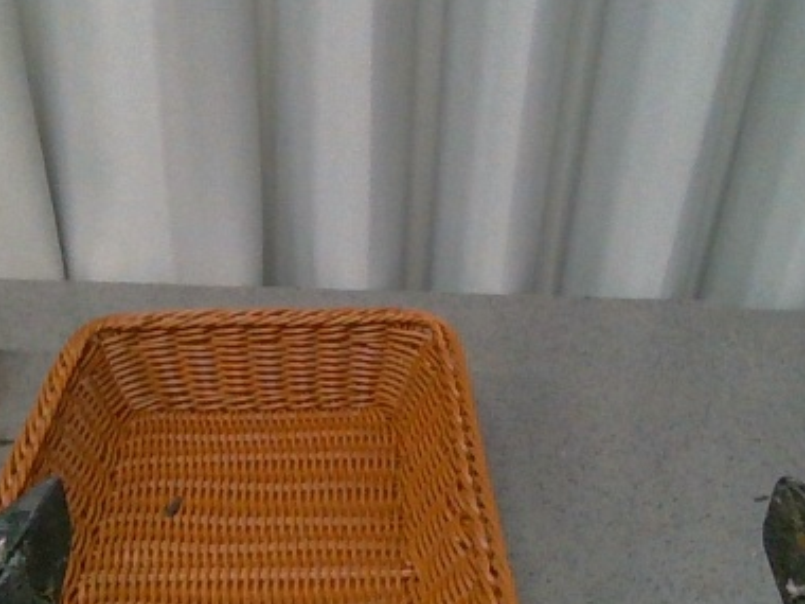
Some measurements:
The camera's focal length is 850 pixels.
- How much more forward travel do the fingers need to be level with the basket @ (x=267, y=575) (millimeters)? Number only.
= 227
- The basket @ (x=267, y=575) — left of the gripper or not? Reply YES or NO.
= YES.
